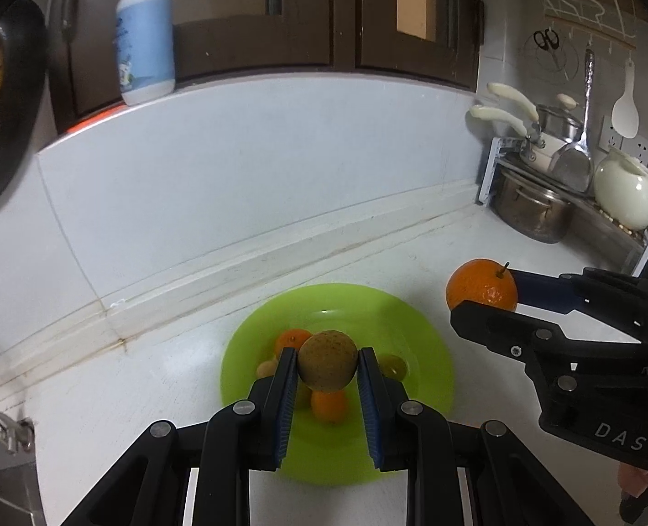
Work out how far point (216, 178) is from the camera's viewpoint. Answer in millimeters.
271 millimeters.
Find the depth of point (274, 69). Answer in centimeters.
28.9 centimeters.
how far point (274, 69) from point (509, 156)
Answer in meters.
0.485 meters.
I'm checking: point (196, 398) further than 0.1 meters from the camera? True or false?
True.
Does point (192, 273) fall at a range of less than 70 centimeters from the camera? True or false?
True.
